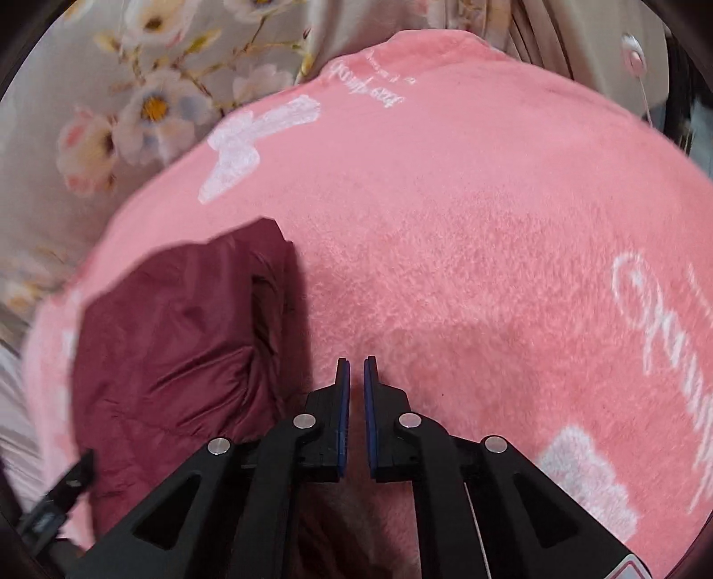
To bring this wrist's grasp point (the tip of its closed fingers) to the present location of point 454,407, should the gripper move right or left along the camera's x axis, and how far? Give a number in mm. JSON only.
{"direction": "right", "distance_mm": 45}

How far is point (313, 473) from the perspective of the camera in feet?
0.211

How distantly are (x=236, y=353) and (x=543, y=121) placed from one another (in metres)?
0.346

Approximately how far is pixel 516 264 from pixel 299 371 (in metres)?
0.142

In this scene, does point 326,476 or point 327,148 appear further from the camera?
point 327,148

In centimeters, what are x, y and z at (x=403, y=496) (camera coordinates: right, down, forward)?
(2.1, 9.1, 10.5)

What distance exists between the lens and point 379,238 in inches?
7.25

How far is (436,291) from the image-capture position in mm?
152

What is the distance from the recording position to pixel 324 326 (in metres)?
0.164

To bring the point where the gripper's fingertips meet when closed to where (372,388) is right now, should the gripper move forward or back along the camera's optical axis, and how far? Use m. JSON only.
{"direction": "back", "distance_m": 0.031}

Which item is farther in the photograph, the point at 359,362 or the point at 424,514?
the point at 359,362

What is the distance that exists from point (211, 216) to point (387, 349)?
0.902 feet

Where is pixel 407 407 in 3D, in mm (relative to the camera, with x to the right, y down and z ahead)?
(17, 35, 88)

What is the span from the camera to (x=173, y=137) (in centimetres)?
41.5

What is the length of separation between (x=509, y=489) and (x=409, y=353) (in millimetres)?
94

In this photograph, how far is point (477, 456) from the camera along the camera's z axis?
0.065m

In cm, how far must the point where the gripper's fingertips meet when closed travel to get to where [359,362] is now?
1.7

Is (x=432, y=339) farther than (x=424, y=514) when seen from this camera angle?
Yes

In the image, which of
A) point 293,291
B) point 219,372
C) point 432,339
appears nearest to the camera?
point 219,372

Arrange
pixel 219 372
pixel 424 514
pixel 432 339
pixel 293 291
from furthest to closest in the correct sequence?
pixel 293 291, pixel 432 339, pixel 219 372, pixel 424 514

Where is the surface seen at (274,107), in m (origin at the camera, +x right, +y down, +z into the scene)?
(-0.159, -0.376, 0.419)

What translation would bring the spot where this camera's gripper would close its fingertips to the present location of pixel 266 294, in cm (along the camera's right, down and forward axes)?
(-5.0, -4.1, 1.4)

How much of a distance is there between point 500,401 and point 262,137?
0.438m

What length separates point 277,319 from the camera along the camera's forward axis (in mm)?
142

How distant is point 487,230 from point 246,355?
0.516ft

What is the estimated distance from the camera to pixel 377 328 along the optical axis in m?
0.153

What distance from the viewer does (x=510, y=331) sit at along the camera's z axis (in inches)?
5.02
